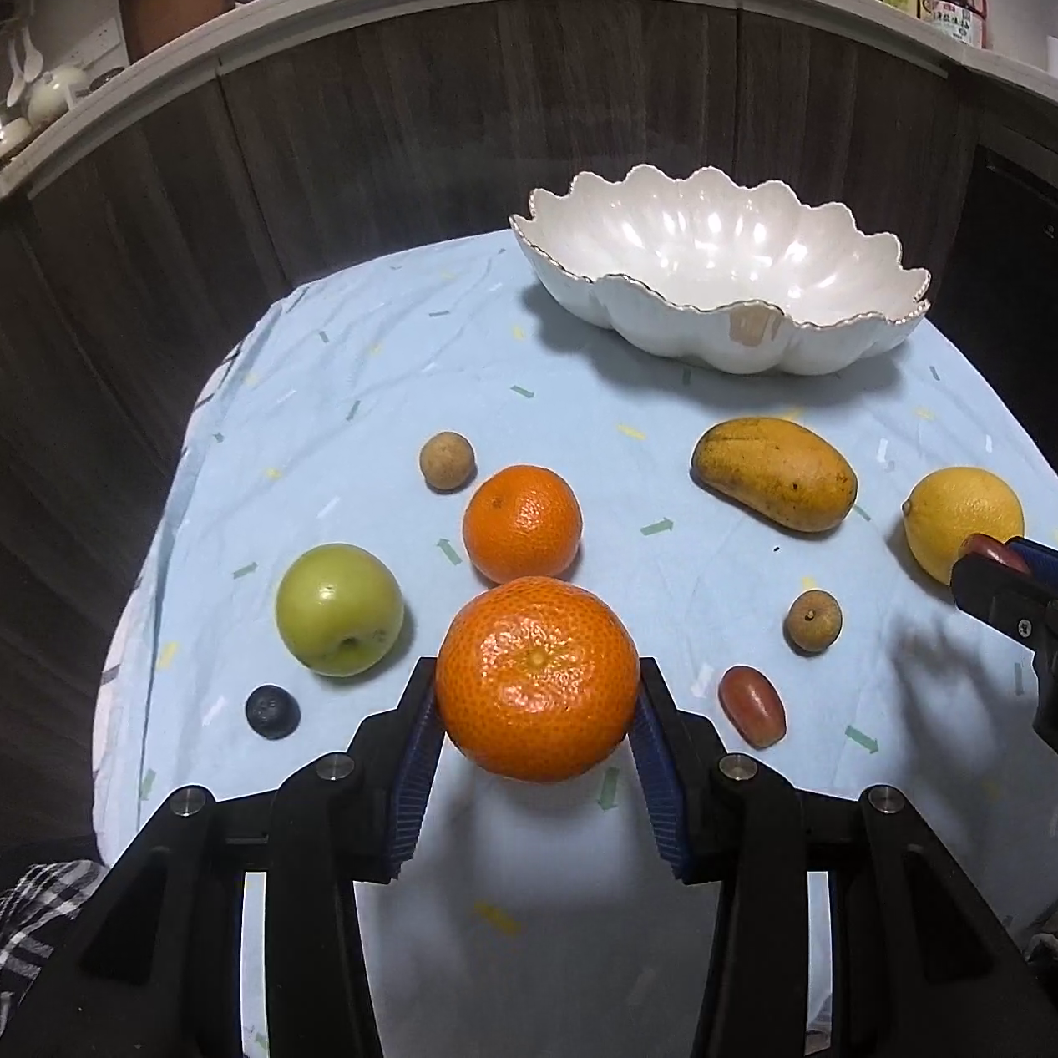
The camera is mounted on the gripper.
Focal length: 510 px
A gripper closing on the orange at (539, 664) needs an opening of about 4.0 centimetres.
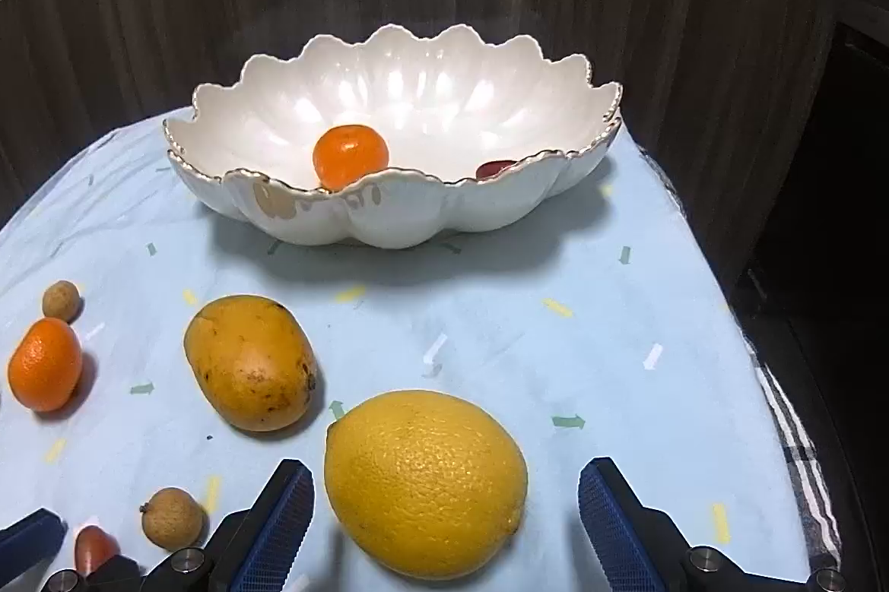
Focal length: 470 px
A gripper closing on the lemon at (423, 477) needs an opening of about 5.6 centimetres.
